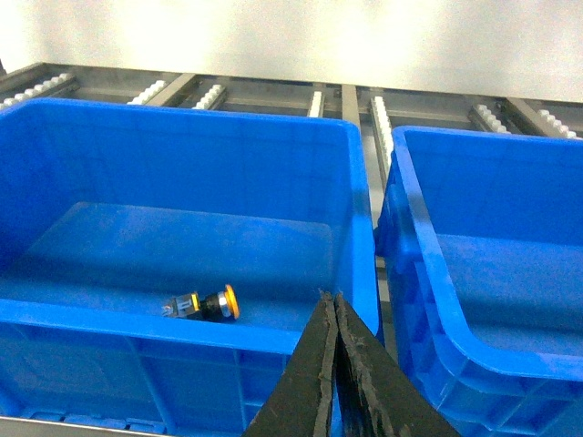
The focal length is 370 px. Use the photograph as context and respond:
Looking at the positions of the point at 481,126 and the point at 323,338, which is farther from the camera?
the point at 481,126

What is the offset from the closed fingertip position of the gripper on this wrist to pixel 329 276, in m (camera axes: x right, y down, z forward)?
(0.033, 0.040, 0.367)

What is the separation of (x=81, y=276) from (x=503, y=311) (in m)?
0.527

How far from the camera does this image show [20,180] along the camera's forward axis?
45.6cm

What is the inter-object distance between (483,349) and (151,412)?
250 millimetres

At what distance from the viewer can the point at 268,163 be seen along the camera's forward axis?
1.592 feet

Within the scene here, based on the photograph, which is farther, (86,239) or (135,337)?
(86,239)

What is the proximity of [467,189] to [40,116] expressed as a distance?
57.1cm

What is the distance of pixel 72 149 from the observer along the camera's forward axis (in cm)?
50.1

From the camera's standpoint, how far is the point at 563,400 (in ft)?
0.687

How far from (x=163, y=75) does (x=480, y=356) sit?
112.8 centimetres

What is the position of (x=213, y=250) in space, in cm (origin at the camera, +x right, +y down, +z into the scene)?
(-11.2, 3.2, 49.7)

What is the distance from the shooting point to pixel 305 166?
1.579 ft

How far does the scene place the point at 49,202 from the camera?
0.506m

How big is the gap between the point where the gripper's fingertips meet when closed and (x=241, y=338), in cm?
11.3

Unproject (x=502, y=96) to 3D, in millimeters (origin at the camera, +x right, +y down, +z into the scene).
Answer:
(588, -373, 1031)

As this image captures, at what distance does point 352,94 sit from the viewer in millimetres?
970

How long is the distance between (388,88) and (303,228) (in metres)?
0.696

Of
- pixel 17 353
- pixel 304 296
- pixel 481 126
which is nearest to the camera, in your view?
pixel 17 353

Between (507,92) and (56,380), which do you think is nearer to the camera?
(56,380)

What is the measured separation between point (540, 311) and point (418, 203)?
26.5cm

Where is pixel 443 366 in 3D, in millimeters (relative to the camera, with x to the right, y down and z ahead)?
(92, 88, 228)

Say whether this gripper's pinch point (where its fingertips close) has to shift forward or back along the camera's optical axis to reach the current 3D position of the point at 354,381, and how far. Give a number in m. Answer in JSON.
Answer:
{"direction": "back", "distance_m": 0.027}

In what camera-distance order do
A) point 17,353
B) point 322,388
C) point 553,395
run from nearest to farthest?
1. point 322,388
2. point 553,395
3. point 17,353

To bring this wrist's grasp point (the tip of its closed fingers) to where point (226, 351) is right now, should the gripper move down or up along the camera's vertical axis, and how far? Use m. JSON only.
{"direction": "down", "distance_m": 0.049}

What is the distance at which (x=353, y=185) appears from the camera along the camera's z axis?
34.2 cm

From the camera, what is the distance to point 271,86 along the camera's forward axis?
1.057 metres
